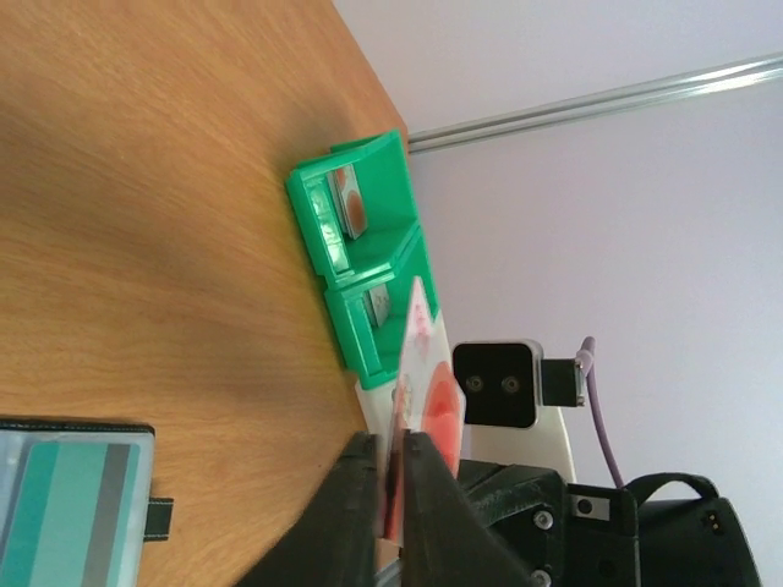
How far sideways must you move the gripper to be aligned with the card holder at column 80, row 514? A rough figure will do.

0.15 meters left

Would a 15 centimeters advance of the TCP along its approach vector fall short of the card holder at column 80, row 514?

no

